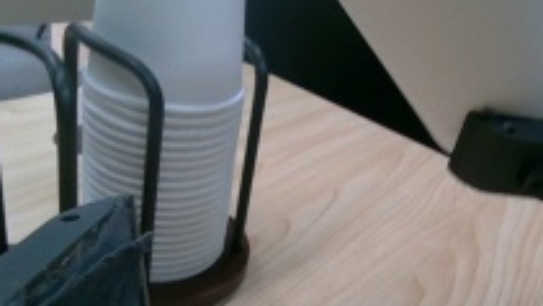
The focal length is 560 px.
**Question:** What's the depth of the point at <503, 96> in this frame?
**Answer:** 144 millimeters.

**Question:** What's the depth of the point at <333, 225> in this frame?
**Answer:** 392 millimeters.

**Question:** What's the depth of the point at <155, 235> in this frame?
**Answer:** 281 millimeters.

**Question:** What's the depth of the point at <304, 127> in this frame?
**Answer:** 533 millimeters.

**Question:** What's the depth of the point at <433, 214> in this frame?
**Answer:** 426 millimeters.

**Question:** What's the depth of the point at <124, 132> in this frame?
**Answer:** 260 millimeters.

